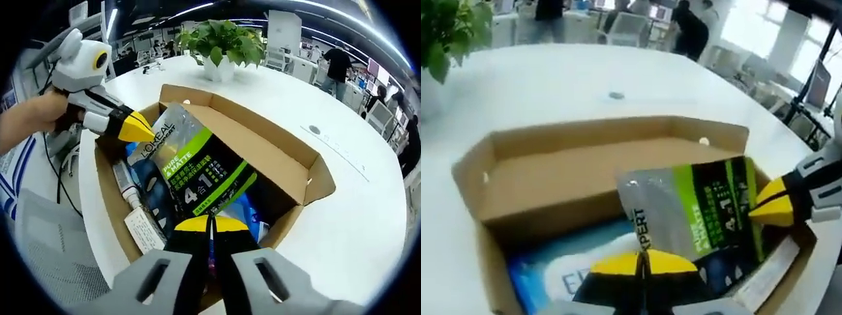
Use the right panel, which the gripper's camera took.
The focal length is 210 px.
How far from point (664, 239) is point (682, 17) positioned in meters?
3.216

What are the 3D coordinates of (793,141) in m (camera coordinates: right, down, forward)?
(0.593, -0.062, 0.575)

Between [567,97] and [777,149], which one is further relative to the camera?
[777,149]

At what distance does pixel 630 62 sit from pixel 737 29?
5.108m

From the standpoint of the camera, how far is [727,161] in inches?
7.13

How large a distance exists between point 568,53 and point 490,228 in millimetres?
748

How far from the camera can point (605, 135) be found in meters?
0.305

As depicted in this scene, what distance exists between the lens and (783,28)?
9.737 ft

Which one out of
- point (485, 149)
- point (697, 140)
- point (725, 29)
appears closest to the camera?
point (485, 149)

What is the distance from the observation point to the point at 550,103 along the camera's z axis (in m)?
0.397

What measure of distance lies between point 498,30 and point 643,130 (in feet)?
9.531

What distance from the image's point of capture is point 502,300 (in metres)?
0.083

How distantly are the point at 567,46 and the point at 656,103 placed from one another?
0.570 m

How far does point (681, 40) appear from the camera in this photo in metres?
2.640

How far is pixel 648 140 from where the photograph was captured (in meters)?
0.338

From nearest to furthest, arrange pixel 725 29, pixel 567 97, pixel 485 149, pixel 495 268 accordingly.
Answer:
pixel 495 268
pixel 485 149
pixel 567 97
pixel 725 29

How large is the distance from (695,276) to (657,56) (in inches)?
40.24

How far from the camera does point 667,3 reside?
2950 millimetres

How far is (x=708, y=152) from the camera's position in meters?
0.263

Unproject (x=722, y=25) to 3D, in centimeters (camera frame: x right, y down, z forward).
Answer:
(237.3, -357.8, 426.0)

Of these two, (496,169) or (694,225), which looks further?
(496,169)

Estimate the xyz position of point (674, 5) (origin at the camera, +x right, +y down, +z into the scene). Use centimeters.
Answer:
(74.6, -287.2, 300.4)

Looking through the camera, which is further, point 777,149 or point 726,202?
point 777,149
